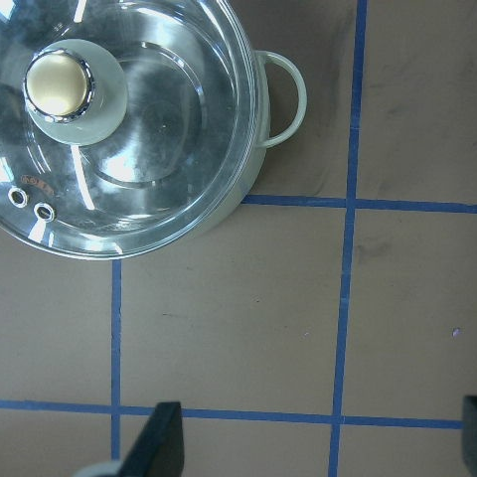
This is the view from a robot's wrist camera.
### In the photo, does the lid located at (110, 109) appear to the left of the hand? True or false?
true

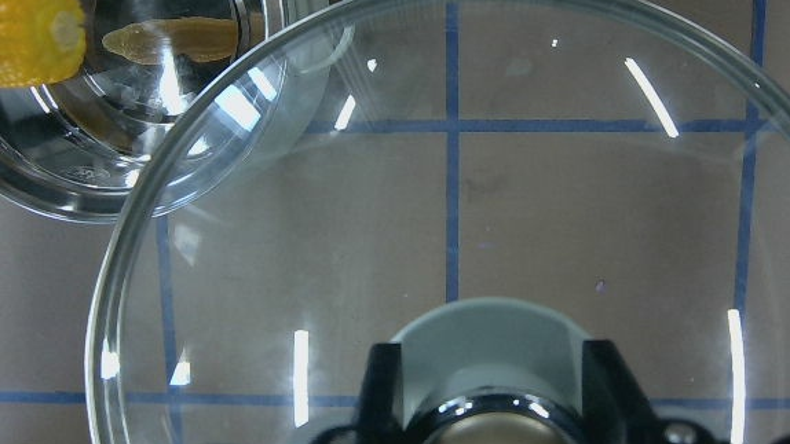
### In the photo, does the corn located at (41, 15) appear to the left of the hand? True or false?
true

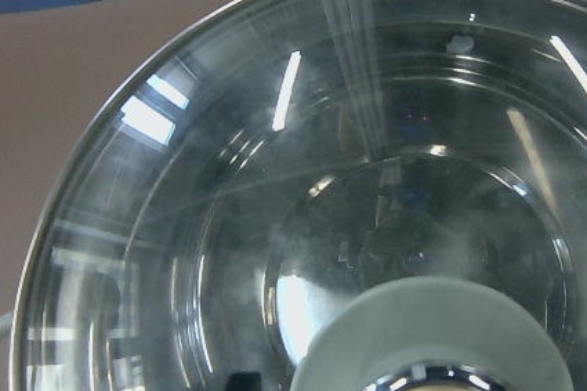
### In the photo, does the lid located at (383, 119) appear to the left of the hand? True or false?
true

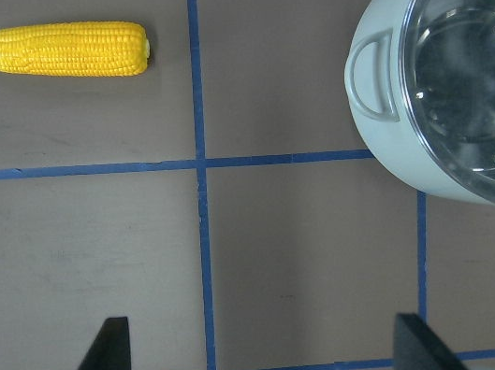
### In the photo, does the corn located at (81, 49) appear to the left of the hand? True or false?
true

